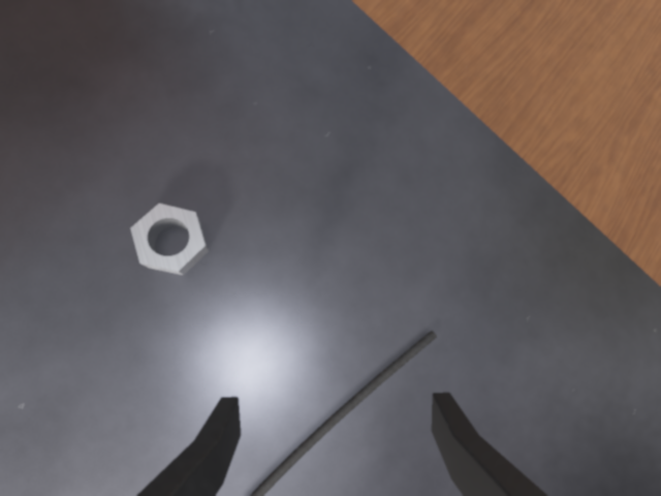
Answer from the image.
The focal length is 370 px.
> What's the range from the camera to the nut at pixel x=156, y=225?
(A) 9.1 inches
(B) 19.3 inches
A
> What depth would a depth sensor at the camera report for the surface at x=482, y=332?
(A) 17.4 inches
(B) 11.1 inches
B
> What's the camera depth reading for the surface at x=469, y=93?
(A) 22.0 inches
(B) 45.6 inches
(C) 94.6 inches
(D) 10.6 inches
B
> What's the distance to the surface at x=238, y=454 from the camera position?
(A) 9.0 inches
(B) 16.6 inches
A
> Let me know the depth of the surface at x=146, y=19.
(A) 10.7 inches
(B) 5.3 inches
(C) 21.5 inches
A
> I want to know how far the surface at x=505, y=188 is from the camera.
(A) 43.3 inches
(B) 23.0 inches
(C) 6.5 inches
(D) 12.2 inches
D
